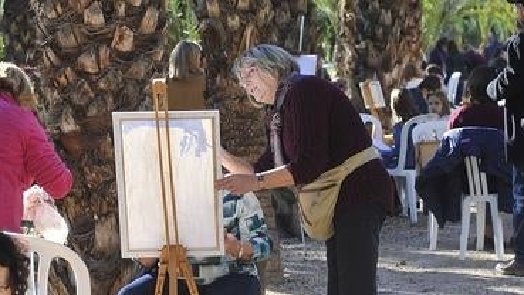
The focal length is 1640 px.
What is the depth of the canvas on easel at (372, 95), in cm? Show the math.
Endpoints: (368, 79), (377, 114)
Real span: about 35.8 cm
Apparent span = sqrt((377 - 368)^2 + (114 - 79)^2) = 36 px
Distance from the camera = focal length * real span / apparent span = 1640 * 35.8 / 36 = 1630.9 cm
